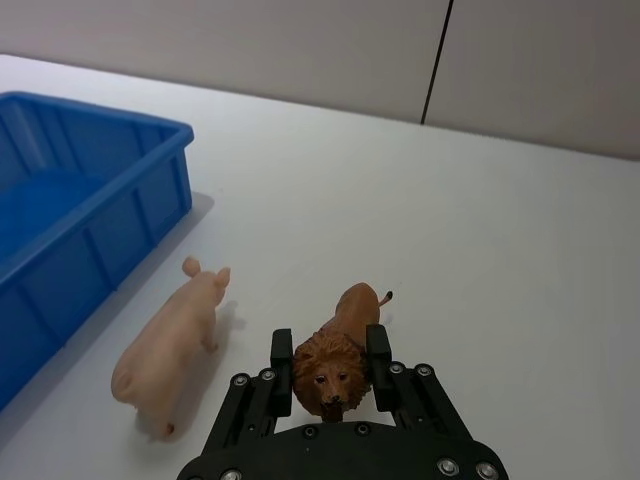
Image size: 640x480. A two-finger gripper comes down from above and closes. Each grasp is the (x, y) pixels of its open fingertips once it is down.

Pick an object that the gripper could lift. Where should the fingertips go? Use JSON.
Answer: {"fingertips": [[130, 326], [251, 341]]}

